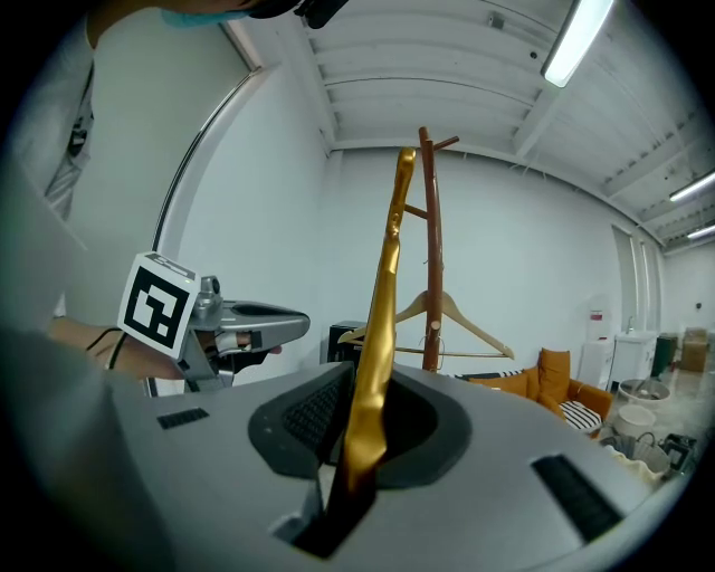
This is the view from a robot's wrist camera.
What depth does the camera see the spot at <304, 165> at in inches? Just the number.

44.6

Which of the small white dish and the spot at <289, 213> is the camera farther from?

Not in frame

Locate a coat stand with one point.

<430, 247>

